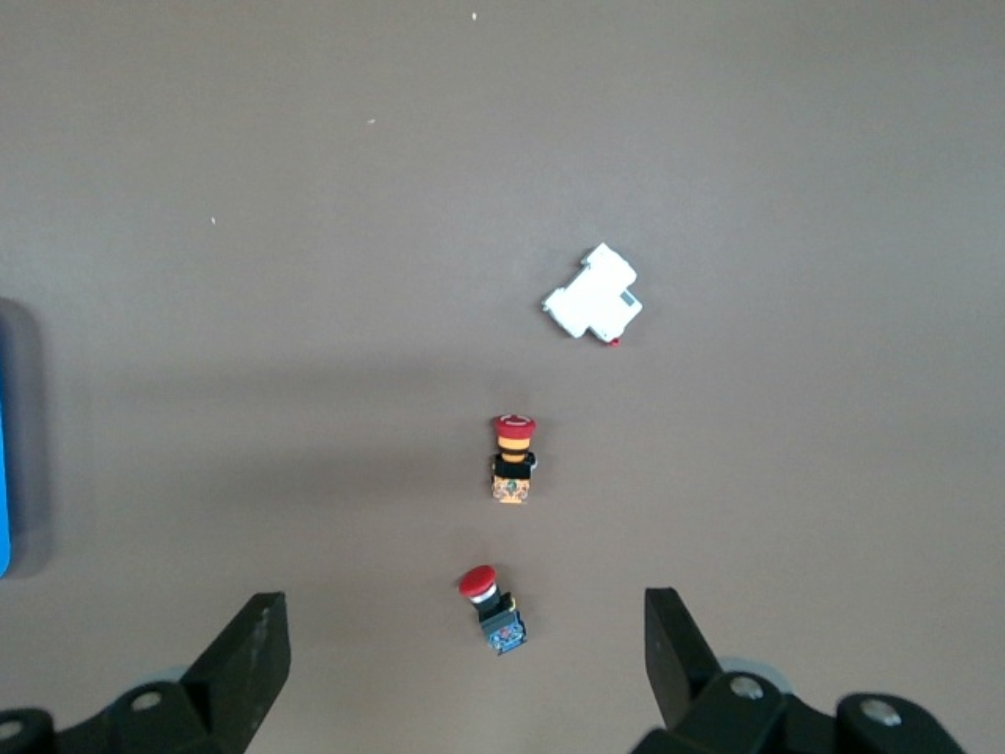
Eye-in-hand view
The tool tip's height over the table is 41.2 cm.
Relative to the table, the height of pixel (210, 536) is 0.0 cm.
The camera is 56.6 cm above the table.
